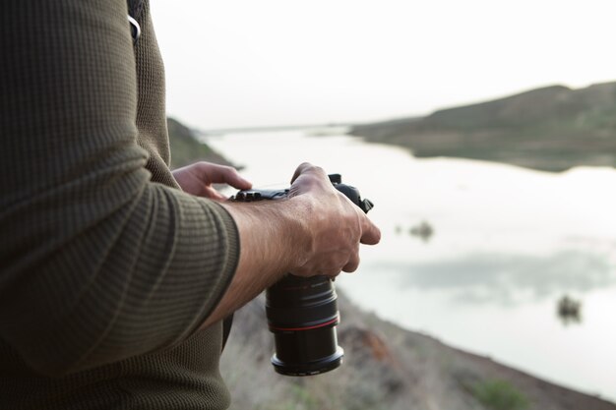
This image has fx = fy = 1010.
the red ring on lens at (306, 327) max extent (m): 0.077
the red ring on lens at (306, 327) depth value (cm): 114.5
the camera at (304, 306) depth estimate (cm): 113.6
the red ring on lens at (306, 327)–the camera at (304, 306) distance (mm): 27
